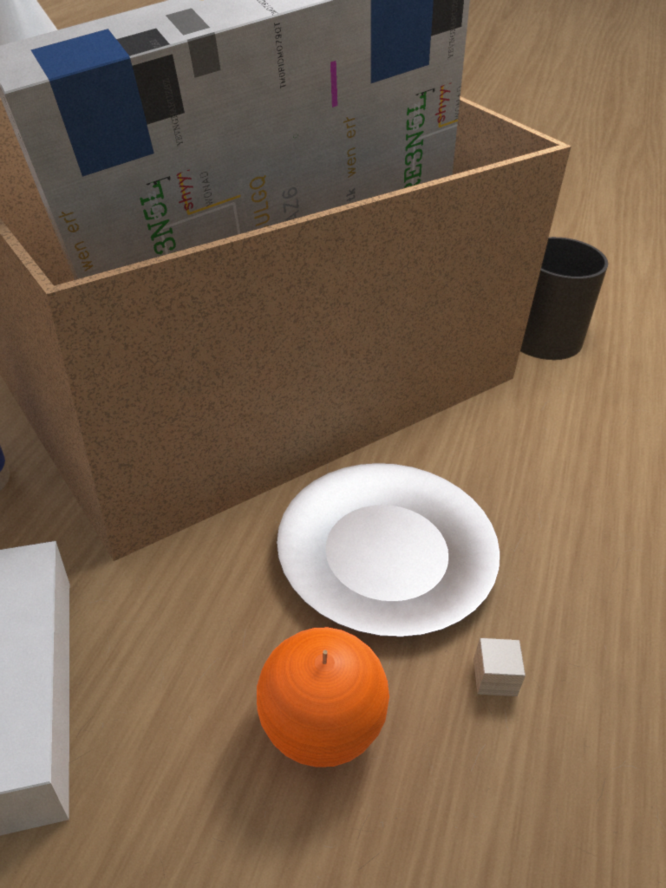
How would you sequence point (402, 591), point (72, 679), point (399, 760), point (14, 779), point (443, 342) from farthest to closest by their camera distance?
point (443, 342) > point (402, 591) > point (72, 679) > point (399, 760) > point (14, 779)

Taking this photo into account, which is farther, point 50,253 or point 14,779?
point 50,253

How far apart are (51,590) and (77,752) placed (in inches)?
3.75

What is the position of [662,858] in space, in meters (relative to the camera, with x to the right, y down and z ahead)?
(0.178, 0.224, 0.410)

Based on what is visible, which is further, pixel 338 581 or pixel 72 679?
pixel 338 581

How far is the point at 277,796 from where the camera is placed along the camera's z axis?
426 mm

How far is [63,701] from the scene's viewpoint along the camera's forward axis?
445 millimetres

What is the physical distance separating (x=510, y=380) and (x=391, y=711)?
0.362 metres

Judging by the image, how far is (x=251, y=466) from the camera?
1.871 ft

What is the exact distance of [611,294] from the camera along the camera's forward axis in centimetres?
84.0

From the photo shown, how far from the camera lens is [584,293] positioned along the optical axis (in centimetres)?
69.6

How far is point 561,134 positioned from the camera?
1188 mm

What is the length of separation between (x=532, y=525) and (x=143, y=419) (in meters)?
0.302

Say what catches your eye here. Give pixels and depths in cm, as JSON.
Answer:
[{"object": "mug", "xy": [564, 299], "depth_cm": 69.8}]

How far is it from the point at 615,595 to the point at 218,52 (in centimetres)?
43.5

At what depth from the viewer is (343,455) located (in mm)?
632

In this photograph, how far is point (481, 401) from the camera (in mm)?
692

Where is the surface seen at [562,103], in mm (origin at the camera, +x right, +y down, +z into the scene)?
(391, -580, 1295)
